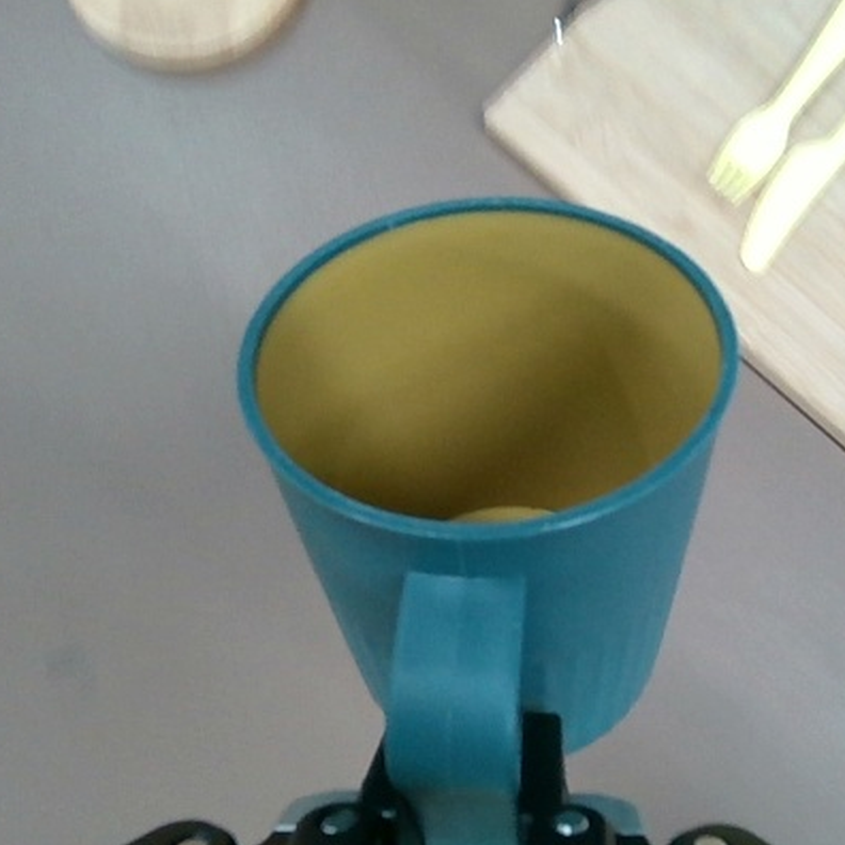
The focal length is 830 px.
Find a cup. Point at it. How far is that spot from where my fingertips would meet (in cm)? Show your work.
Where the fingertips would meet: at (473, 793), depth ~ 16.4 cm
Cup: at (487, 380), depth ~ 18.8 cm
Forward = object depth - fingertip depth = 18.8 - 16.4 = 2.4 cm
Right of the fingertips ~ 0.2 cm
Down from the fingertips ~ -8.5 cm
Distance = sqrt(forward**2 + right**2 + down**2) = sqrt(2.4**2 + 0.2**2 + (-8.5)**2) = 8.8 cm
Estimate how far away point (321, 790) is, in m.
0.422
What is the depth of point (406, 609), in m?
0.119
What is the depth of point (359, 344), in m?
0.168
